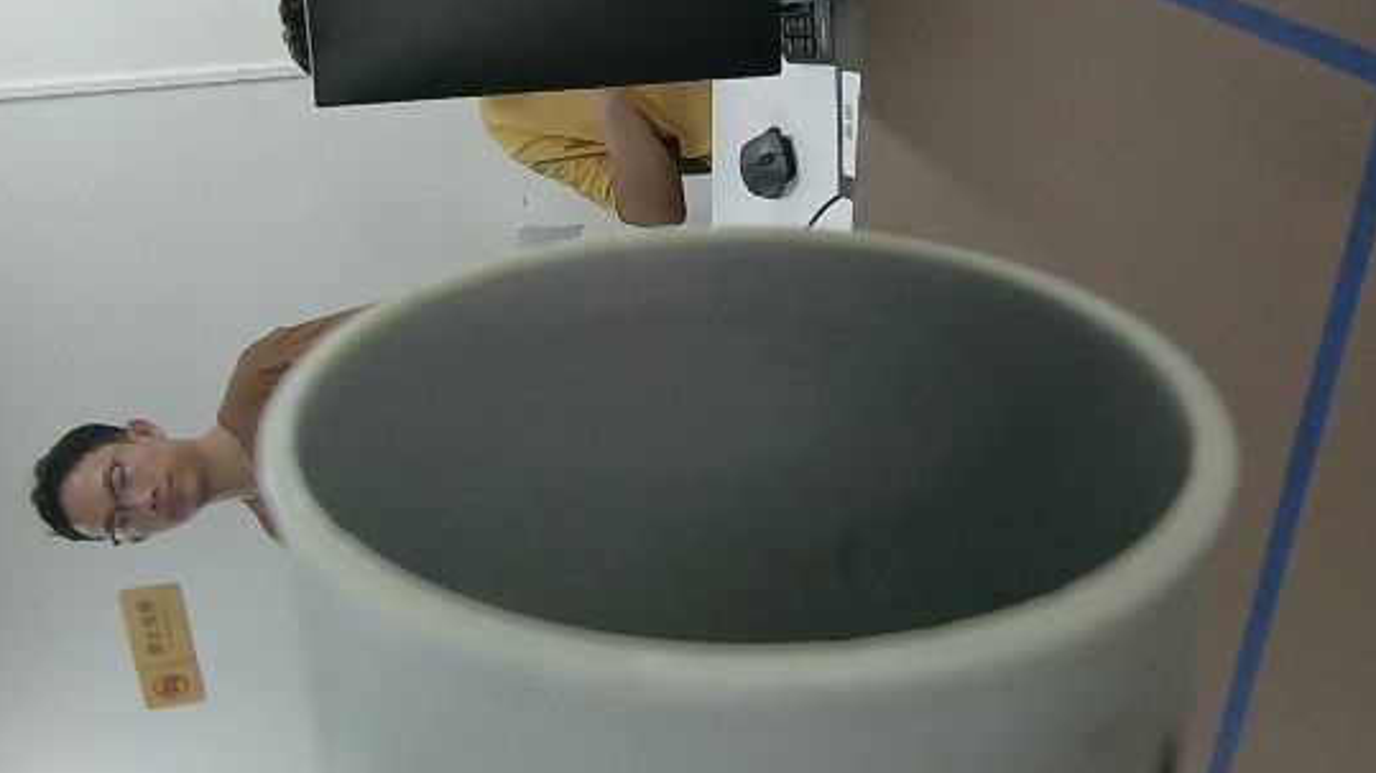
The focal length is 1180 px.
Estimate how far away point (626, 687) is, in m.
0.081
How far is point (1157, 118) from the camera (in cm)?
47.7
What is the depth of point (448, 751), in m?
0.091
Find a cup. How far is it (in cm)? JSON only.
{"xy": [723, 529], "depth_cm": 15.2}
